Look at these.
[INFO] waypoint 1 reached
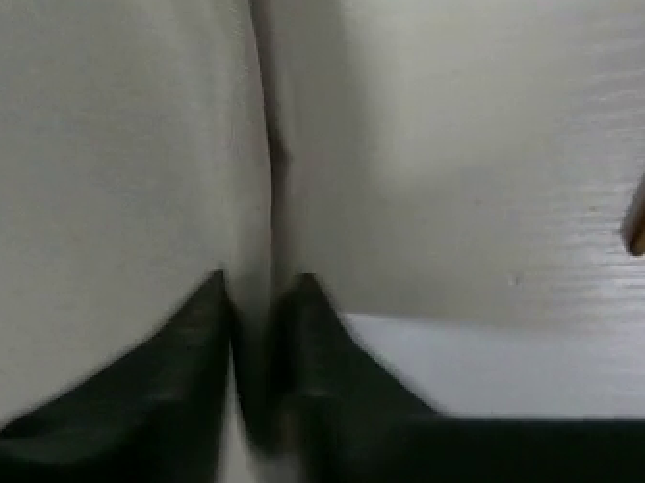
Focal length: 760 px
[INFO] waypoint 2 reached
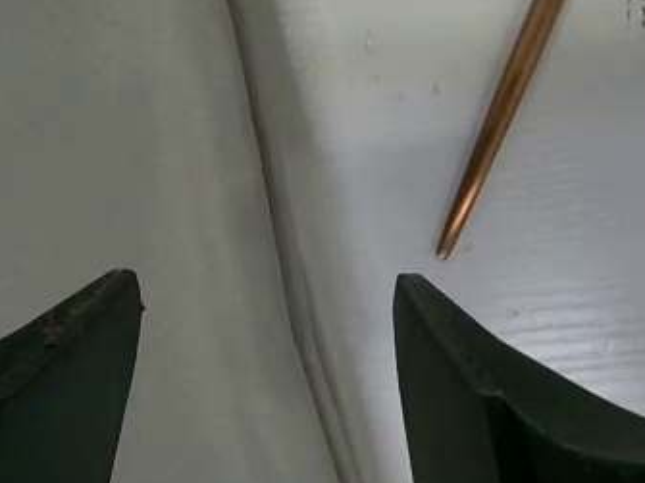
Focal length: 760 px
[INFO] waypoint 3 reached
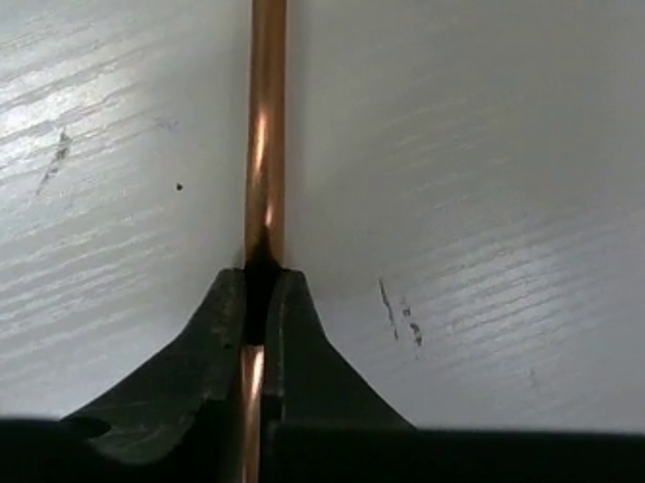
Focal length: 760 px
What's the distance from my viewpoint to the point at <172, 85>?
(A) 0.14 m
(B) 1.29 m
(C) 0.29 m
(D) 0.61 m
A
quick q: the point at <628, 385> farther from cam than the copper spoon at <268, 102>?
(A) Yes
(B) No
A
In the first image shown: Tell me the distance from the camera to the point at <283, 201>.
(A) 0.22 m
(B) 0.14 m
B
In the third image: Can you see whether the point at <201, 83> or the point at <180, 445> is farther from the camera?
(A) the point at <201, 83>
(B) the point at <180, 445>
A
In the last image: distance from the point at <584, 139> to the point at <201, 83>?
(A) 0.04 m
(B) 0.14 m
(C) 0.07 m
C
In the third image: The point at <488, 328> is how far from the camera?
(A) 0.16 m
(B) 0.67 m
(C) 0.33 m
A
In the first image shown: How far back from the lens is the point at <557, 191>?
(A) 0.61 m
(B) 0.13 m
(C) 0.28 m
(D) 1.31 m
B
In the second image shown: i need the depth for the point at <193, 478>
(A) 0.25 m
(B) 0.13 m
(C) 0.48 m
A
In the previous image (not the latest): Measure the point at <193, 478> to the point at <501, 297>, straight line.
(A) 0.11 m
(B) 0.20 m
A
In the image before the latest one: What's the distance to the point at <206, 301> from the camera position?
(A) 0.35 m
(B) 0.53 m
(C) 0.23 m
C
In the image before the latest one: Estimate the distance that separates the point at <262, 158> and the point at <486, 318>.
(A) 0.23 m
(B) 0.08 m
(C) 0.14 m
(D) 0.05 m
B
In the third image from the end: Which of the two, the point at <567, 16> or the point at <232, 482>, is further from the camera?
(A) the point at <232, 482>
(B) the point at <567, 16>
A
